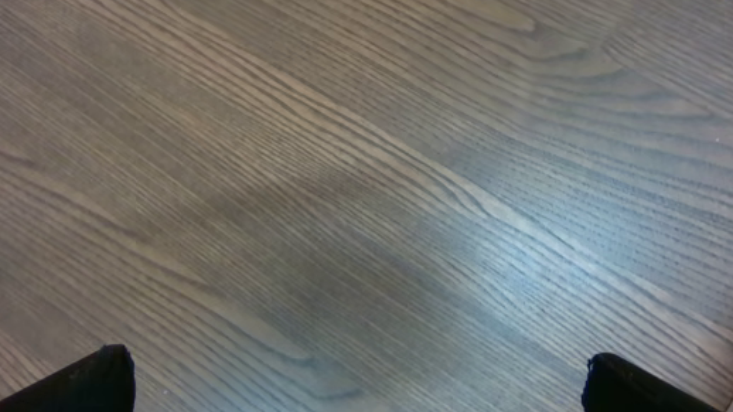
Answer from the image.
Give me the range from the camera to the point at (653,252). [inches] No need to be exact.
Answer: 12 in
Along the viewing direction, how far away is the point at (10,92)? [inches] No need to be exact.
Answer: 15 in
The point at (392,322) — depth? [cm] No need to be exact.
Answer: 32 cm
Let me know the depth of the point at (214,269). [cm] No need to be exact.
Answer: 34 cm
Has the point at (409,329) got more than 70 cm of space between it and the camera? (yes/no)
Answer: no
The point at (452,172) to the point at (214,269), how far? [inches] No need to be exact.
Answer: 7 in
